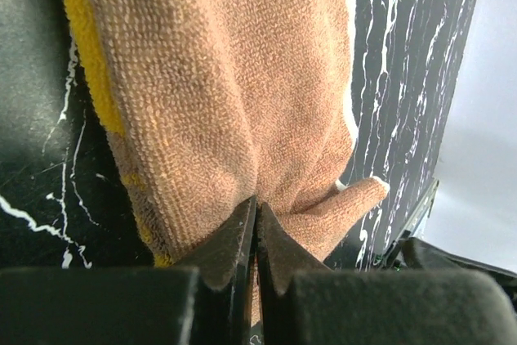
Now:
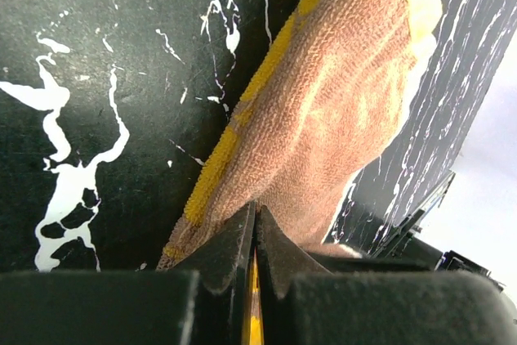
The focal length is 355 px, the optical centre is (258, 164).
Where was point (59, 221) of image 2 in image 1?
out of view
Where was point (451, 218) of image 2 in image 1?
[443, 227]
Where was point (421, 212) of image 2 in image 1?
[408, 234]
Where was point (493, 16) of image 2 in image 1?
[437, 28]
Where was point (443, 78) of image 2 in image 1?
[389, 110]
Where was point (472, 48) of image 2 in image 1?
[419, 67]
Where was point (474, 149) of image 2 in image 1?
[452, 153]
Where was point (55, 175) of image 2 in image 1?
out of view
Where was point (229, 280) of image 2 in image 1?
on the gripper
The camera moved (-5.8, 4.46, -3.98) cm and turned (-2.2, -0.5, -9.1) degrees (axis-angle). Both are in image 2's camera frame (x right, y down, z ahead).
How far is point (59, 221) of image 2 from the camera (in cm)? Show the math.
Match in image 1: out of view, so can't triangulate
Depth: about 9.0 cm
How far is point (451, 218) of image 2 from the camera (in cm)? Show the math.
Match in image 1: (443, 227)
Lens distortion: small
With the camera's turn undone = (443, 227) rotated by (2.2, 0.5, 9.1) degrees = (434, 242)
Shift in y = 242 - 218 = 24 px
Pixels from centre = 242 - 164 = 78 px
Depth = (focal length * move down - pixels from centre * move ahead) / shift = (355 * 4.46 - 78 * (-3.98)) / 24 = (1583.3 - (-310.44)) / 24 = 1893.74 / 24 = 78.9 cm
